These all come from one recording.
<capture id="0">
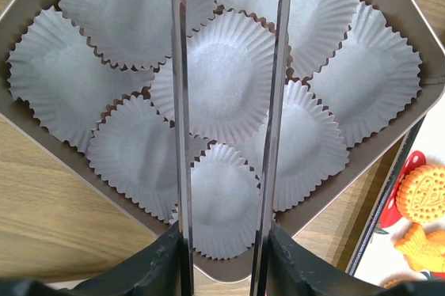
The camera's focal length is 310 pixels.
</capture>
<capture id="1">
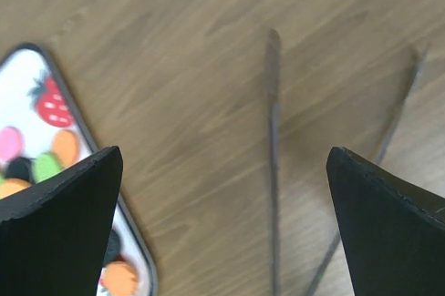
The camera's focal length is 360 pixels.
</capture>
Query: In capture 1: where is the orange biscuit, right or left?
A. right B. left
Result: B
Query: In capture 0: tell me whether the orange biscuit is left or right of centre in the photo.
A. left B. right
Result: B
